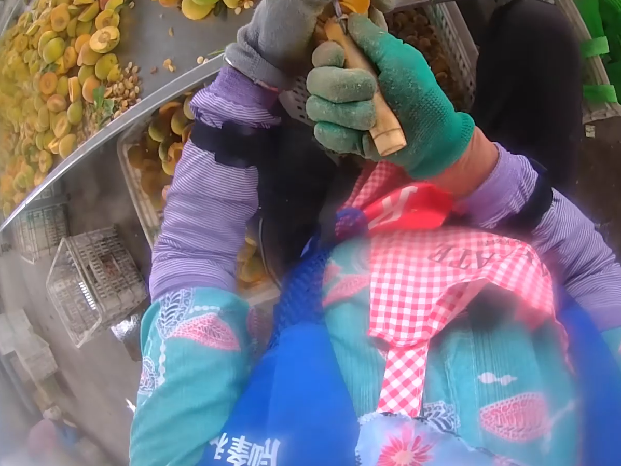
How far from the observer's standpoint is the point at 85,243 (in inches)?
41.56

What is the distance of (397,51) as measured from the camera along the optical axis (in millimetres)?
179

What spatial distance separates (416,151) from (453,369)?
14.8 cm

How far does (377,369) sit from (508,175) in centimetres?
17.0

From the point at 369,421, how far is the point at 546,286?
0.142m

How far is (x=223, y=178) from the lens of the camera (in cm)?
26.8

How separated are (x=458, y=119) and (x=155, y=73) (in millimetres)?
510

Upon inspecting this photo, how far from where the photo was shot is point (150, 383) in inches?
7.45

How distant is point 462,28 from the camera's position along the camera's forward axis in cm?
38.7

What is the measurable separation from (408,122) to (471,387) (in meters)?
0.173

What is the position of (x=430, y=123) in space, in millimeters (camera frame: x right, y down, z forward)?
(79, -73, 192)

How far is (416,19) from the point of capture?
0.618 m

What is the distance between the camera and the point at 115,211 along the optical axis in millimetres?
1211

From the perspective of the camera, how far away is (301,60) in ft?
0.743

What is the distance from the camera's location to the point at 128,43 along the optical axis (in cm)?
48.3

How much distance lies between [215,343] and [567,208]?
30.7 cm

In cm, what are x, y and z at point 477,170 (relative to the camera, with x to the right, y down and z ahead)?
(12.5, -4.6, 21.2)

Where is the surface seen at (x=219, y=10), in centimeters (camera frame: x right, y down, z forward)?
(-15.2, -34.1, 39.0)
